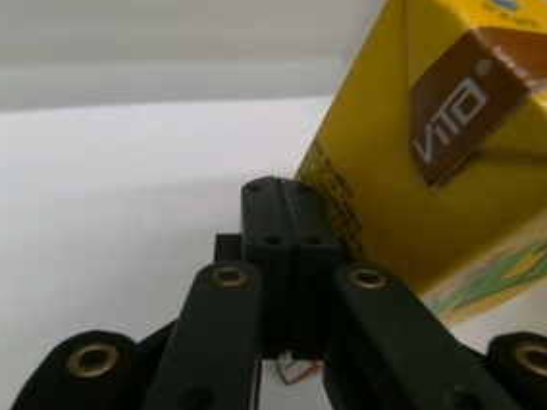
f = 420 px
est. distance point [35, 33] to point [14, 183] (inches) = 2.6
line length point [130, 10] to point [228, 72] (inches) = 2.2
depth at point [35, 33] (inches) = 6.5
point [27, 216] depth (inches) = 5.6
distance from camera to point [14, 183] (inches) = 5.8
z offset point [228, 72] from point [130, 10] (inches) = 1.4
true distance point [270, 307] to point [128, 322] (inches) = 2.7
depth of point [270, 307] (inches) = 3.2
